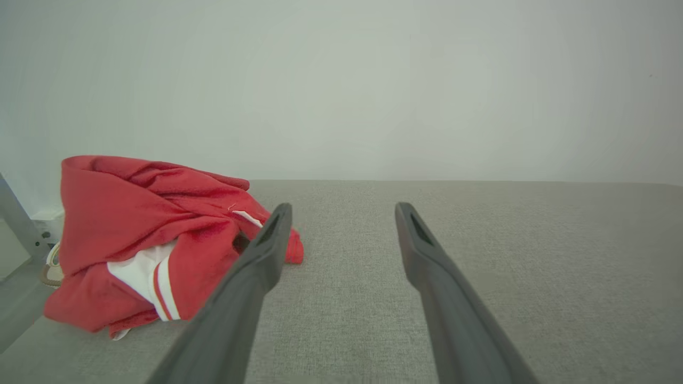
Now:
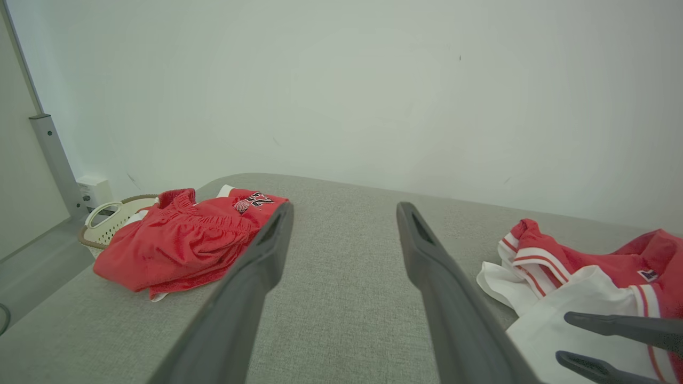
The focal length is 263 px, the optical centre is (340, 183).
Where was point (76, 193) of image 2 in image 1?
[32, 232]
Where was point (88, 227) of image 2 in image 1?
[51, 265]
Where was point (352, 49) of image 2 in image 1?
[303, 42]
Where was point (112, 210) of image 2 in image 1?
hidden
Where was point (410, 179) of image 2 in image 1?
[380, 167]
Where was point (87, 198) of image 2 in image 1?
[47, 235]
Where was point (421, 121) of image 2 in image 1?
[383, 107]
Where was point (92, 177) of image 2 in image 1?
[48, 211]
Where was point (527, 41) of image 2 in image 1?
[475, 16]
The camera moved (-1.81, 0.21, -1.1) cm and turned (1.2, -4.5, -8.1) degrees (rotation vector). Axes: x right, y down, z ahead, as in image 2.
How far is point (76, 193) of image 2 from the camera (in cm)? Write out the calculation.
In image 1: (32, 232)
Lens distortion: too large to triangulate
Depth ≈ 73.1 cm
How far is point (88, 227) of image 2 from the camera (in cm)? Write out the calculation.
In image 1: (51, 265)
Lens distortion: too large to triangulate
Depth ≈ 61.5 cm
